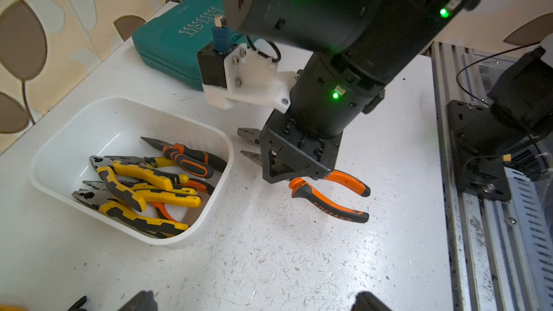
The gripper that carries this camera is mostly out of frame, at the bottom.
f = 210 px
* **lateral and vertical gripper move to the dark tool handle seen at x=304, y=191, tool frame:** 0.058 meters right, 0.030 meters down
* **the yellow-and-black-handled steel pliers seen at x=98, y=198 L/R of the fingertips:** left
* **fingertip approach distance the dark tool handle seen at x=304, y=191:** 0.152 meters
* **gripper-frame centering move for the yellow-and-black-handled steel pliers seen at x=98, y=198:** 0.216 meters left, 0.059 meters down
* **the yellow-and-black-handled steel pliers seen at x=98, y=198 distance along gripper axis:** 0.183 meters
